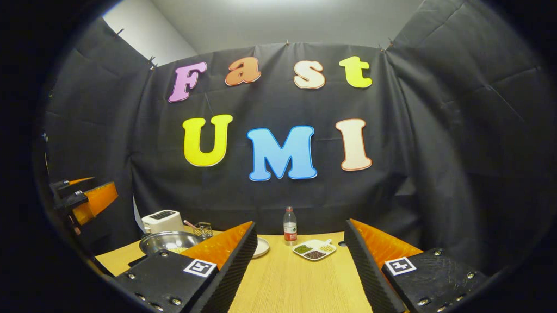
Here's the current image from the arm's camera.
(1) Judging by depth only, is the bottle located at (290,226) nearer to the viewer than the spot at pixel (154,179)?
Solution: yes
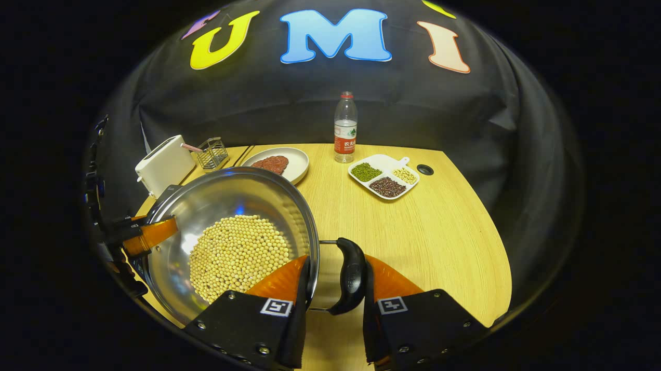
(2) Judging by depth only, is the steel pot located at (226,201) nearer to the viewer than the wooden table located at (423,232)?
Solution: yes
